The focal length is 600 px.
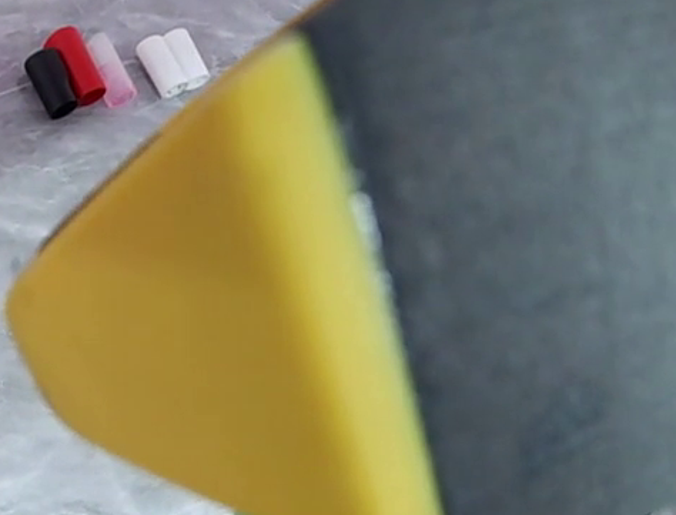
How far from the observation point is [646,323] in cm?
3.7

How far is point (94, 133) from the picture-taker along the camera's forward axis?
0.25 m

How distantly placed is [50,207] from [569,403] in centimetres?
23.4

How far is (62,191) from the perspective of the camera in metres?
0.23

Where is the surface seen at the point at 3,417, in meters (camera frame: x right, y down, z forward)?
(-0.121, 0.055, 0.187)

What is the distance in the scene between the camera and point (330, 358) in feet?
0.11

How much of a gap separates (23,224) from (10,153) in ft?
0.11

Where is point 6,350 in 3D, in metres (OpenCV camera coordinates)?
(-0.123, 0.032, 0.197)

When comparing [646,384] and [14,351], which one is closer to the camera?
[646,384]

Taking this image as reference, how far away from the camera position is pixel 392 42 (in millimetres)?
30

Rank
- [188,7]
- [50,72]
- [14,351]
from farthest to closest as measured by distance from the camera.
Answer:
1. [188,7]
2. [50,72]
3. [14,351]

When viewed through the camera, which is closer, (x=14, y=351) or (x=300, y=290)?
(x=300, y=290)

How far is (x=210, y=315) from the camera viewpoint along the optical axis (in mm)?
36

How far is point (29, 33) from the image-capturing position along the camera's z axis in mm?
243

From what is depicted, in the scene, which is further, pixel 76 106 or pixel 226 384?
pixel 76 106

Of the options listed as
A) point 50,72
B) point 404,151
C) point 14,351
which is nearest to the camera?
point 404,151

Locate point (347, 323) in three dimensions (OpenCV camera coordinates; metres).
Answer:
(0.001, 0.004, 0.033)

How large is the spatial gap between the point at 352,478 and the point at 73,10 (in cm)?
29.9

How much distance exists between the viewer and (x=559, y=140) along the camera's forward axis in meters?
0.03

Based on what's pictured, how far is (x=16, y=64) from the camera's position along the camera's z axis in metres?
0.23

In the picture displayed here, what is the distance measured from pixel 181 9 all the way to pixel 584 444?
1.082 ft
